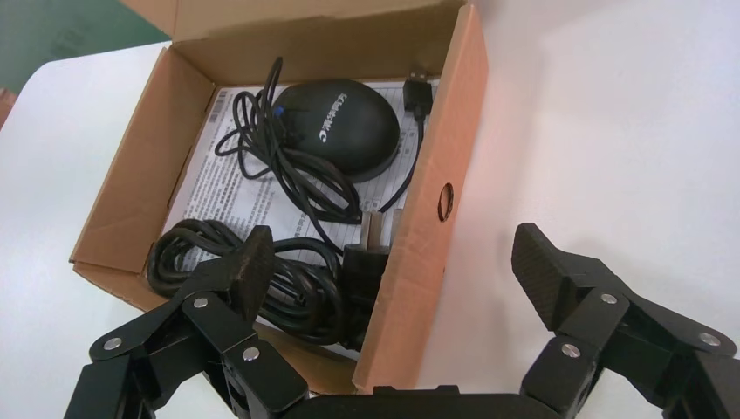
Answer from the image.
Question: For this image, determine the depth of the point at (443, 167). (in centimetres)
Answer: 16.4 centimetres

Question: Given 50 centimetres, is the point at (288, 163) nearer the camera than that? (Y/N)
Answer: Y

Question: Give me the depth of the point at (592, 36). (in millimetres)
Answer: 183 millimetres

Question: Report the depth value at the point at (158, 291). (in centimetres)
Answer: 23.9 centimetres

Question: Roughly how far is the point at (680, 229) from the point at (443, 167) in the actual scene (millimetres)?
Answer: 96 millimetres

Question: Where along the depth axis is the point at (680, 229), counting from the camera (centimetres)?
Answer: 15.0 centimetres

